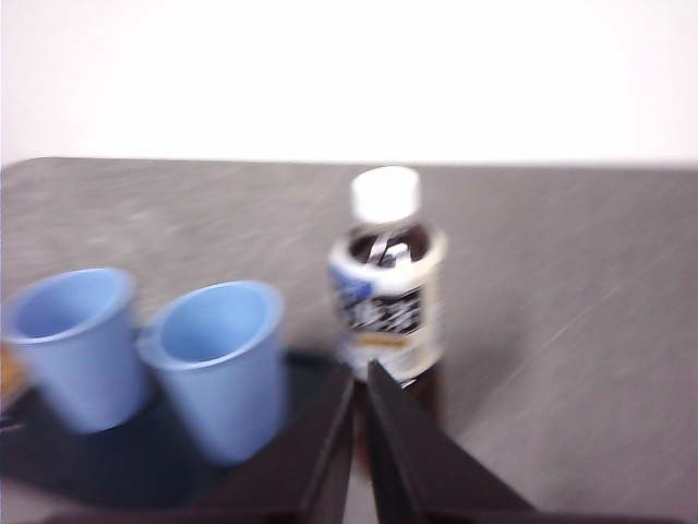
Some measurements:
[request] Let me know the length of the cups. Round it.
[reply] 0.13 meters
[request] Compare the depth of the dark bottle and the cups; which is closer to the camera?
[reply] The dark bottle
